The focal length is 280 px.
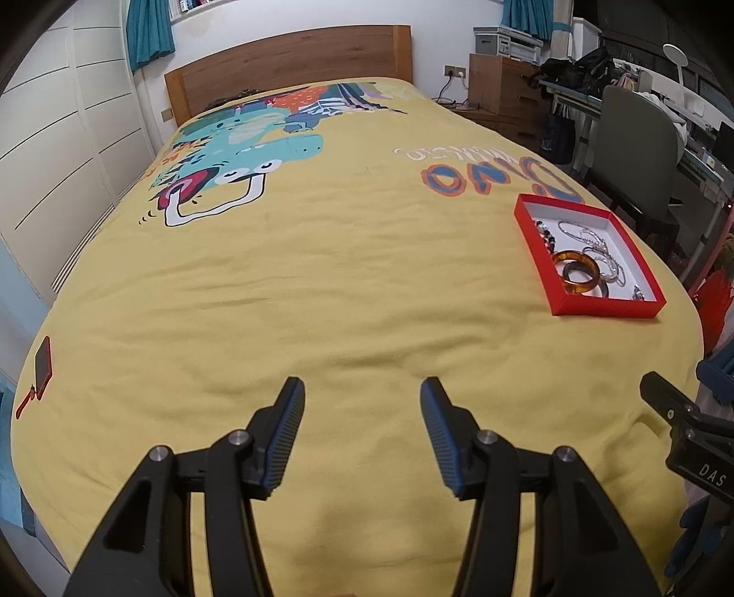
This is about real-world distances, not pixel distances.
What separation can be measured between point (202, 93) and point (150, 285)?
5.558 feet

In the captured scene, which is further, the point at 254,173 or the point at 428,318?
the point at 254,173

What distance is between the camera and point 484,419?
0.659 feet

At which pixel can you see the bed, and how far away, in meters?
[321,293], 0.303 meters

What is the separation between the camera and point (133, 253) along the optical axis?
416mm

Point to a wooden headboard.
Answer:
(288, 64)

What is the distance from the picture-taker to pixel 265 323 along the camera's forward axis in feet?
0.931

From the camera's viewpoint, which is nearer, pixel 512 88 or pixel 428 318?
pixel 428 318

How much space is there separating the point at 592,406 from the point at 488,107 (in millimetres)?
1955

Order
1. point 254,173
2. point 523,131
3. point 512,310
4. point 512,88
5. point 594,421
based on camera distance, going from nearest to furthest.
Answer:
point 594,421, point 512,310, point 254,173, point 512,88, point 523,131

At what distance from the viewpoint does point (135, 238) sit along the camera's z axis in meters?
0.458

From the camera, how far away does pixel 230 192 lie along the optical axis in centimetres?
48.7

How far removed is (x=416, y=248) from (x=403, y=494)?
267 millimetres

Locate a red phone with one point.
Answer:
(42, 367)

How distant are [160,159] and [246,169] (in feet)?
2.783

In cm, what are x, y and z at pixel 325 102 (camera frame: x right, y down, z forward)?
(-17.7, -96.5, 105.0)

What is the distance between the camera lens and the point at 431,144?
59.8cm

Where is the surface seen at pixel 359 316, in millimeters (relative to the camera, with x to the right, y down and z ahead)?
(-4, 7, 279)

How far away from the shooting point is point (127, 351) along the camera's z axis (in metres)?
0.270

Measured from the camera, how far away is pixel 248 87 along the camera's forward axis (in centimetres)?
122.9
